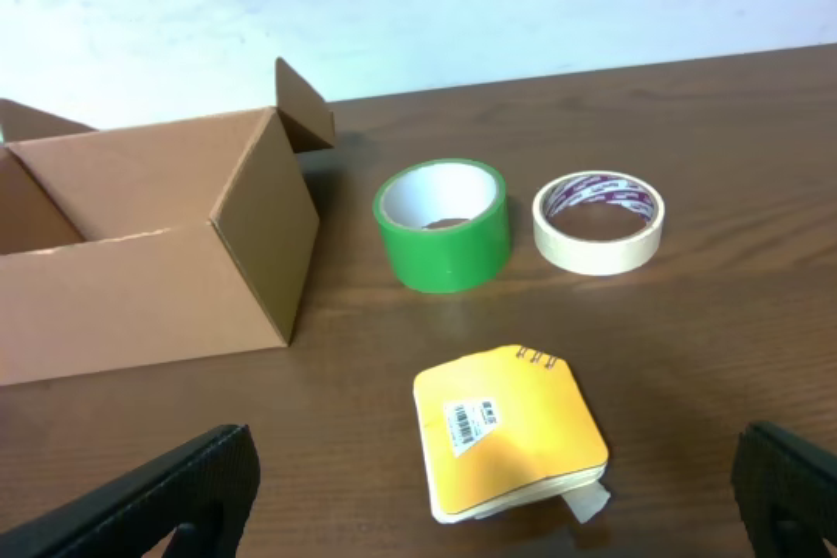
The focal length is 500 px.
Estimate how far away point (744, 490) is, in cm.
9.2
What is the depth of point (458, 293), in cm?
33.1
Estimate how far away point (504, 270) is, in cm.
34.3
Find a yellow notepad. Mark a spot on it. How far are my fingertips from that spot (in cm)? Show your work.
Where the fingertips would meet: at (490, 461), depth ≈ 9.5 cm
Yellow notepad: at (515, 447), depth ≈ 22.8 cm
Ahead = object depth − fingertip depth = 22.8 − 9.5 = 13.3 cm
Right of the fingertips ≈ 1.1 cm
Down from the fingertips ≈ 4.2 cm
Total distance = √(ahead² + right² + down²) = √(13.3² + 1.1² + 4.2²) = 14.0 cm
